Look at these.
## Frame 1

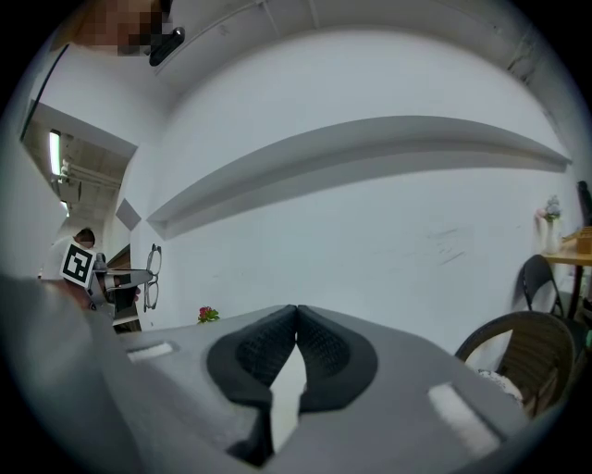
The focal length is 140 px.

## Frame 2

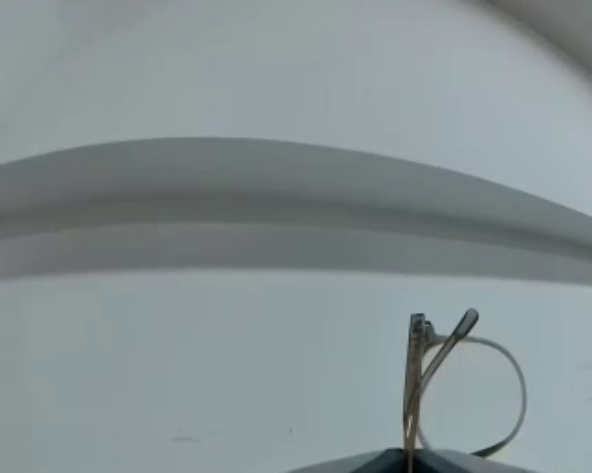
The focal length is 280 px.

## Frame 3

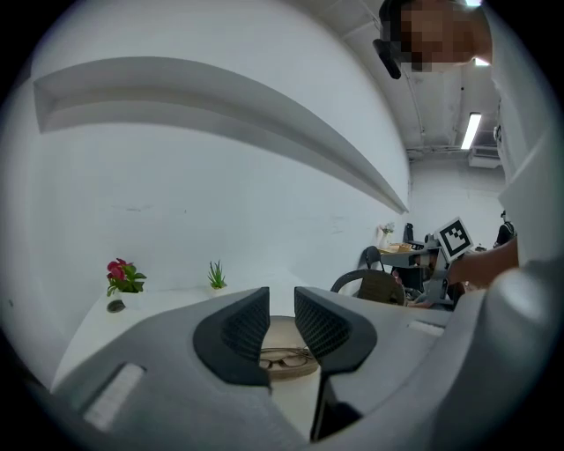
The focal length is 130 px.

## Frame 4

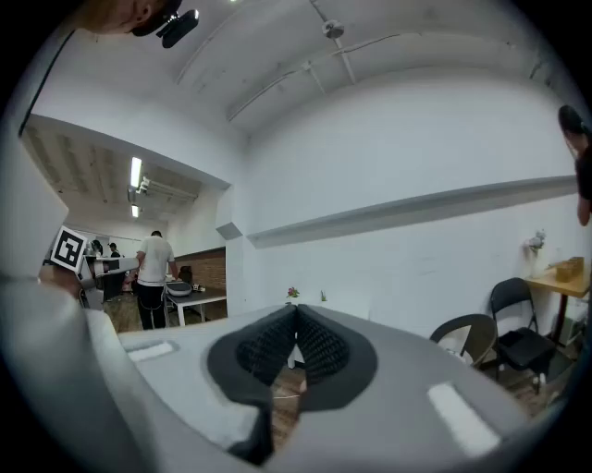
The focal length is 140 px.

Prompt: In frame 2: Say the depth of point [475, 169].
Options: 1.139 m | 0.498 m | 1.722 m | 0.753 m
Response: 0.498 m

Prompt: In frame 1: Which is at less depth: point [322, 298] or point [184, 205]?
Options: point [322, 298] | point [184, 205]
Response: point [322, 298]

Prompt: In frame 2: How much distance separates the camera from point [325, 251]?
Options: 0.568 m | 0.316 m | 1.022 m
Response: 0.568 m

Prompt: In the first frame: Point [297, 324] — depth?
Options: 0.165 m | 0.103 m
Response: 0.103 m

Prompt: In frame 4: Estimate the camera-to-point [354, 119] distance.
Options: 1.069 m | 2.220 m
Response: 1.069 m

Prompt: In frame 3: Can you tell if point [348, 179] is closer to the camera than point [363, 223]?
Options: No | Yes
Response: Yes

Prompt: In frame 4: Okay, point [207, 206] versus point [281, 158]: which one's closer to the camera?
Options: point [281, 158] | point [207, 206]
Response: point [281, 158]

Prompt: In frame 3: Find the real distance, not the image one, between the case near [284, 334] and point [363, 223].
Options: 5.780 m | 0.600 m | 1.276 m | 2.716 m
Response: 1.276 m

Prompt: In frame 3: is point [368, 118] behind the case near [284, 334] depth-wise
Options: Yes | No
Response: Yes

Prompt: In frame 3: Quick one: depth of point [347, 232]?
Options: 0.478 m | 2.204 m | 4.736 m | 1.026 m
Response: 1.026 m

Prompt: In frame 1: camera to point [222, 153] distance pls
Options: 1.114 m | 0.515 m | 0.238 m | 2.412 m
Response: 0.515 m

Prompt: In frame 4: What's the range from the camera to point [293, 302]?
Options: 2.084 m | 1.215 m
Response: 1.215 m

